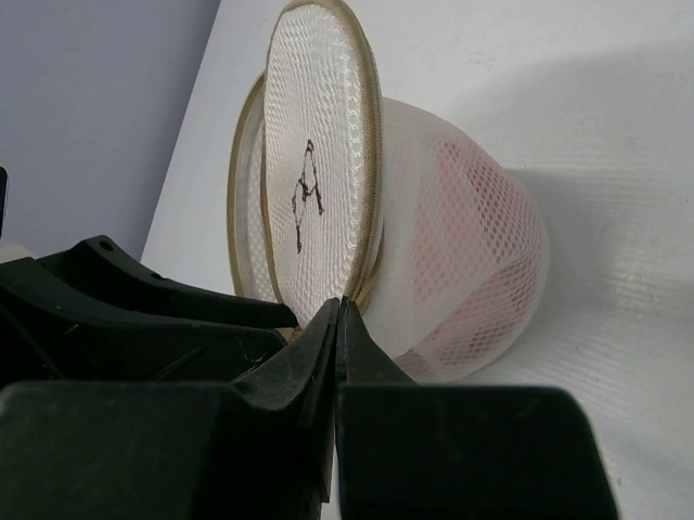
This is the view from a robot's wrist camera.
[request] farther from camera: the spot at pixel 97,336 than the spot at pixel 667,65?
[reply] no
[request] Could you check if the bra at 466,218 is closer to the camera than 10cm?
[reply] no
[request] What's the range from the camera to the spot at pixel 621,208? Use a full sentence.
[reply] Seen from the camera, the spot at pixel 621,208 lies at a depth of 23.6cm.
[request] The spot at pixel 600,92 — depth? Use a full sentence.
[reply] Seen from the camera, the spot at pixel 600,92 lies at a depth of 25.8cm.
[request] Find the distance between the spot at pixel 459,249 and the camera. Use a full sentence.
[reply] The z-distance from the camera to the spot at pixel 459,249 is 18.2cm.
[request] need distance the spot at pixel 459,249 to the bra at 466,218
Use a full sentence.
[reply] In the real scene, the spot at pixel 459,249 and the bra at 466,218 are separated by 1.5cm, point to point.
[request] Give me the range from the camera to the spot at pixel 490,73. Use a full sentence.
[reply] In this image, the depth of the spot at pixel 490,73 is roughly 31.5cm.
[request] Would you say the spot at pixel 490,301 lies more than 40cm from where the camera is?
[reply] no
